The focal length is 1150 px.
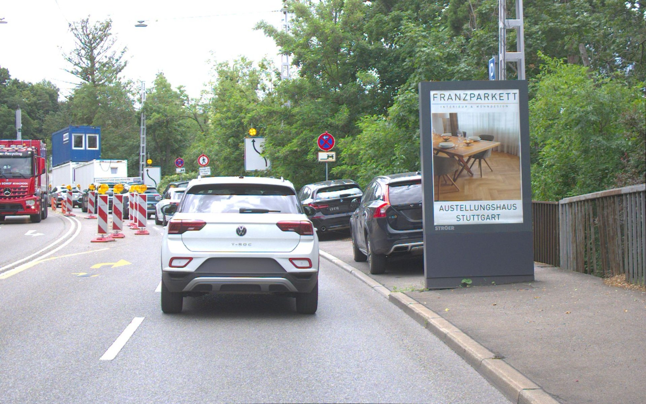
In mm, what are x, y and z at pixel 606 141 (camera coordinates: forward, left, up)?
(22074, -5473, 1068)

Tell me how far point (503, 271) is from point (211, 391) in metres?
6.96

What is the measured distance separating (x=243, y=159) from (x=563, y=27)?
3160 cm

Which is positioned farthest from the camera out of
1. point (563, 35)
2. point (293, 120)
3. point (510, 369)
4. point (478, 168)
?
point (293, 120)

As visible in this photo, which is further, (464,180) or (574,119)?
(574,119)

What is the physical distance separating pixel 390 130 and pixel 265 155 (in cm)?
1993

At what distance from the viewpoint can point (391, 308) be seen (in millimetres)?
13785

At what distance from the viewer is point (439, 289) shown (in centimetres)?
1464

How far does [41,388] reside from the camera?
839cm

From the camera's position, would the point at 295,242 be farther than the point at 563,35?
No

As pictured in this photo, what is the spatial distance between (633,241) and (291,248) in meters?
4.70

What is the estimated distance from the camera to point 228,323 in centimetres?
1237

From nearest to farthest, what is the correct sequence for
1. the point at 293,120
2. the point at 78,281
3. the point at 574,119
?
the point at 78,281
the point at 574,119
the point at 293,120

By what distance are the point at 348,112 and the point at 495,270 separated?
2983cm

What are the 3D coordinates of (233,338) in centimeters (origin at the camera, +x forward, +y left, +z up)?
(1108, 84, -135)

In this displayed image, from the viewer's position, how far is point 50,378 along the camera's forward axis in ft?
28.9

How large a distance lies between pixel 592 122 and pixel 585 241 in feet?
20.6

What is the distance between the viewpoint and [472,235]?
1466 cm

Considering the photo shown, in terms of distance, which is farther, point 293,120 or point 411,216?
point 293,120

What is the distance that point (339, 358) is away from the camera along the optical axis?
395 inches

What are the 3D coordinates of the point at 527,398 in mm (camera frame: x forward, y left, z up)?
(7653, -1368, -1324)

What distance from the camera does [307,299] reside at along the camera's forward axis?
41.1 feet

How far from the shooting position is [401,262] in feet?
65.7
